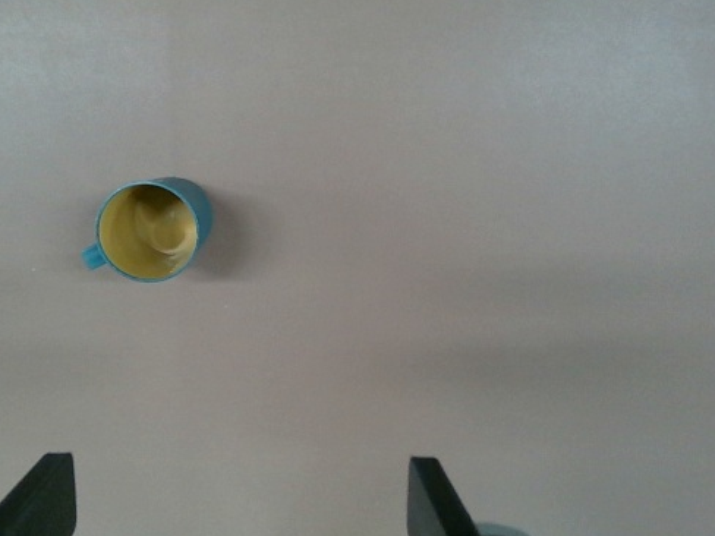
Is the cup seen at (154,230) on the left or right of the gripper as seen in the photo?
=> left
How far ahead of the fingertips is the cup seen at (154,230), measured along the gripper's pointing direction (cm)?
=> around 38.8 cm
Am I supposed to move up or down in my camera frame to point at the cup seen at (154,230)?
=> up
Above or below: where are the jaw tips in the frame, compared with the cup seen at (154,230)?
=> below
